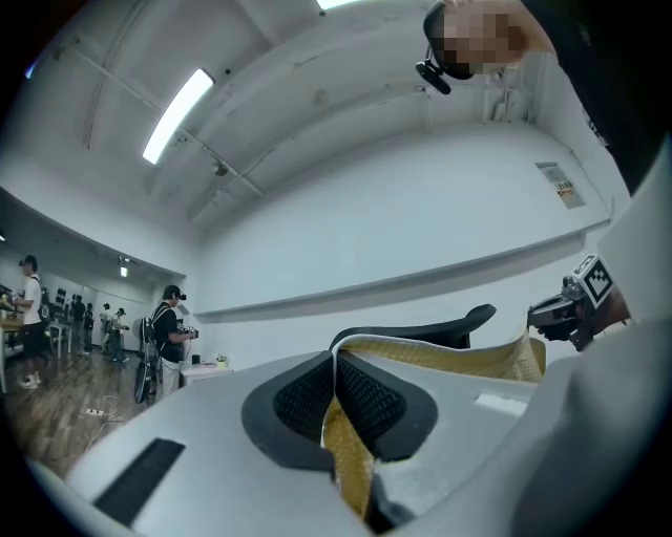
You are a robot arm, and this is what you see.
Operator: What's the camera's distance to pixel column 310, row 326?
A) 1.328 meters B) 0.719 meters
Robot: A
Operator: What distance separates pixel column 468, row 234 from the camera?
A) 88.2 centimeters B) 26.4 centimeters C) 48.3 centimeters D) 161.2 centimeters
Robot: A
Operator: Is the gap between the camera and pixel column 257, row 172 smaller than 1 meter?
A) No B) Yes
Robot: A
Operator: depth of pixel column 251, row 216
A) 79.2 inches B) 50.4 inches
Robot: A
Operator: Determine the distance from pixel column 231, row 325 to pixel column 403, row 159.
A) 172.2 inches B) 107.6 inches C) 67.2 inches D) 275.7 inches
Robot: B
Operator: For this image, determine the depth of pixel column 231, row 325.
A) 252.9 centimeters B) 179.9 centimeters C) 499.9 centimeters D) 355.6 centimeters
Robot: B
